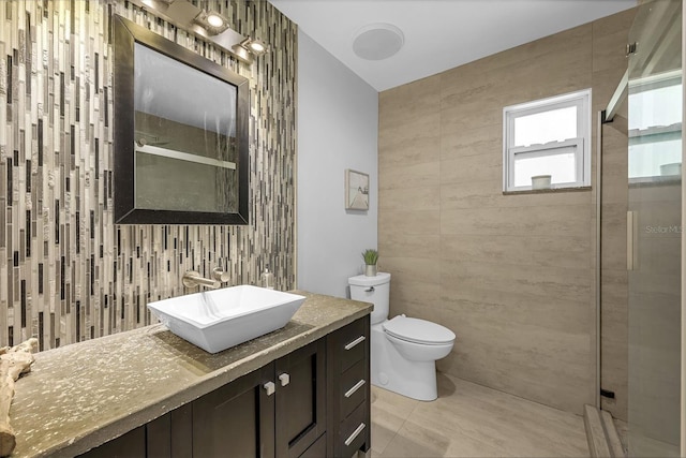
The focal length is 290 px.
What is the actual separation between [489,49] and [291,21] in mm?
1443

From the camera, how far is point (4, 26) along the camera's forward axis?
0.88 meters

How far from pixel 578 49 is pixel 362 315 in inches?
87.2

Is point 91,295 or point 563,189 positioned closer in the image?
point 91,295

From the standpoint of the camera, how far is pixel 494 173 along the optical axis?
2.19 metres

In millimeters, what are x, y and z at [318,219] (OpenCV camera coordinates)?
(-172, -69, 2072)

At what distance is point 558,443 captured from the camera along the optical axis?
167cm

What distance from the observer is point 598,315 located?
183 cm

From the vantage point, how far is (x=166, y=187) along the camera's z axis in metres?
1.24

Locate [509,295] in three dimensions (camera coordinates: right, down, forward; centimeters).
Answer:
(123, 49, 215)

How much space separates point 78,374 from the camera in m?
0.78

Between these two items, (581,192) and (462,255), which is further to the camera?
(462,255)

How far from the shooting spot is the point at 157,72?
1211mm

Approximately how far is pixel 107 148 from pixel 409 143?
2.18 metres

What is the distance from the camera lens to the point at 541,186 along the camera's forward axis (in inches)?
79.7

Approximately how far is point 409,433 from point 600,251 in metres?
1.64

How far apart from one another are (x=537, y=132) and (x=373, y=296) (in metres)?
1.74

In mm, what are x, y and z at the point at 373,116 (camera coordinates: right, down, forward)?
(285, -1051, 2715)

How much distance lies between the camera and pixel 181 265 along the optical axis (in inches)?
51.3

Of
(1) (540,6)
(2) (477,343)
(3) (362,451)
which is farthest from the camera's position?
(2) (477,343)

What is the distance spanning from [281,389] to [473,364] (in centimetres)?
187

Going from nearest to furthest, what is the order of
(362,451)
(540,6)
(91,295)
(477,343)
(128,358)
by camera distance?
(128,358), (91,295), (362,451), (540,6), (477,343)

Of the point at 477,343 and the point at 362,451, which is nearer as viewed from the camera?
the point at 362,451
